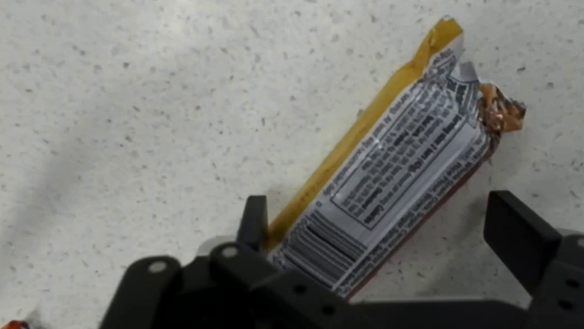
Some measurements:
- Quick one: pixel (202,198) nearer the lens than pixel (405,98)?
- nope
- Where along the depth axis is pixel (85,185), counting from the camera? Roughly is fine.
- Estimated at 7 in.
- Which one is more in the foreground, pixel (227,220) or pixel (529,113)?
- Pixel (529,113) is closer to the camera.
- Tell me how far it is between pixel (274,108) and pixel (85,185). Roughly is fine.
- My estimate is 4 in.
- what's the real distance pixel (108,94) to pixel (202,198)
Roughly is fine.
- About 2 in, straight-line.
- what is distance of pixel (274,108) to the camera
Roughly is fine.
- It's about 7 in away.
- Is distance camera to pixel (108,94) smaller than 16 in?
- yep
